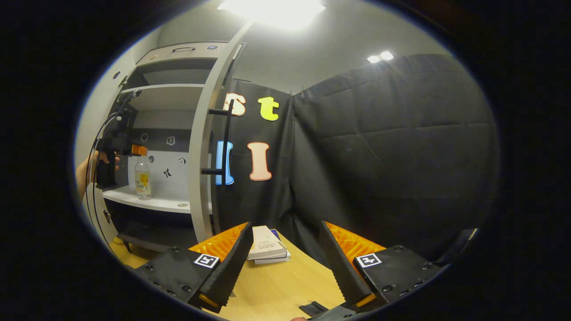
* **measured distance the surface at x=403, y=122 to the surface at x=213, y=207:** 938 mm
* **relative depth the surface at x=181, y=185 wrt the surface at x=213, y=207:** 189 mm
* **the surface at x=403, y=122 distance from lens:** 527 mm
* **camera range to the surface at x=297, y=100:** 1241 mm
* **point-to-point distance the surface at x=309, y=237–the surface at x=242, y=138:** 958 mm
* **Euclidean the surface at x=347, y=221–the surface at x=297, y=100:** 1227 mm
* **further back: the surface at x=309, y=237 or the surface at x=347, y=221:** the surface at x=309, y=237
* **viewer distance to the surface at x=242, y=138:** 984 mm
